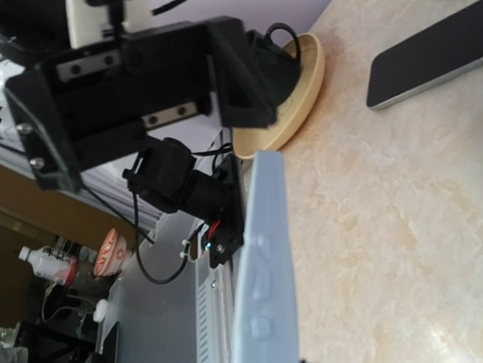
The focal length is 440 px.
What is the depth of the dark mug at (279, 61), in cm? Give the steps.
True size ≈ 9.6 cm
Edges: (268, 28), (290, 94)
Size in the image = √((290 - 268)² + (94 - 28)²) = 70 px
Depth = focal length · true size / size in the image = 440 · 9.6 / 70 = 60.3 cm
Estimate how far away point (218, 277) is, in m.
0.55
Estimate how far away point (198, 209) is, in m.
0.60
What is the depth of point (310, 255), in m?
0.42
